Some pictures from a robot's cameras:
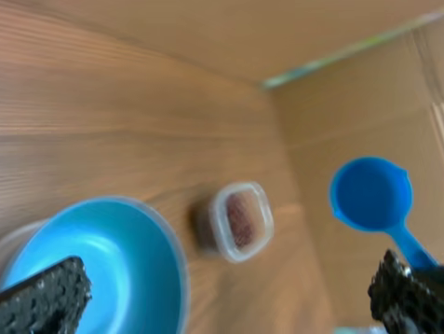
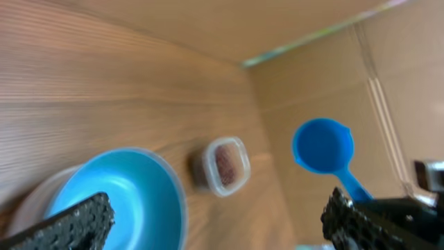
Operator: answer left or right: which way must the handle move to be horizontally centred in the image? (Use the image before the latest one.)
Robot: left
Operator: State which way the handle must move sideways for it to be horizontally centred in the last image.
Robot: left
